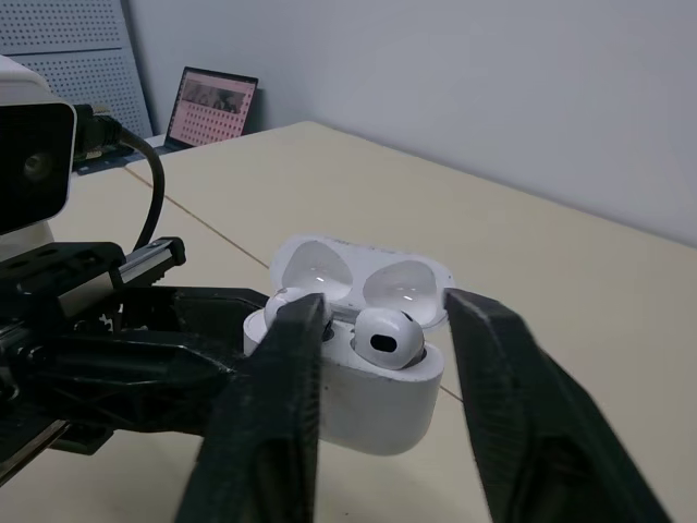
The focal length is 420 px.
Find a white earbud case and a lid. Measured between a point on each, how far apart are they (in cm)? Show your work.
White earbud case: pixel (376, 409), depth ≈ 9.6 cm
Lid: pixel (359, 277), depth ≈ 11.3 cm
Difference in the image plane ≈ 3.0 cm
Depth difference = 11.3 - 9.6 = 1.7 cm
Distance = sqrt(difference in the image plane^2 + depth difference^2) = sqrt(3.0^2 + 1.7^2) = 3.4 cm
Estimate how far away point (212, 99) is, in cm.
113.2
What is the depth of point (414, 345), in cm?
9.4
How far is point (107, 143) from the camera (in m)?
0.155
